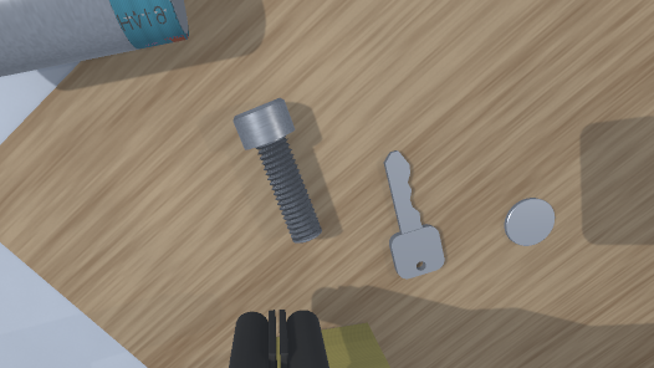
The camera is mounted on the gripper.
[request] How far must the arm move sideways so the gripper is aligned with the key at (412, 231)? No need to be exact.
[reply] Right by 5cm.
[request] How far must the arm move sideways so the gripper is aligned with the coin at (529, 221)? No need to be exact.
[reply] Right by 10cm.
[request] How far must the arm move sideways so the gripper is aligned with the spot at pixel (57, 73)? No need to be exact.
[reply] Left by 8cm.
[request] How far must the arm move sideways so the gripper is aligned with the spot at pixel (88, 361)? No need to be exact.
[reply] Left by 8cm.
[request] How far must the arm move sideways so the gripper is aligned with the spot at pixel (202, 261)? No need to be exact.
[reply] Left by 3cm.
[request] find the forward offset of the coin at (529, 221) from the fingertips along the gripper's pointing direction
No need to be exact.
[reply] 3cm.
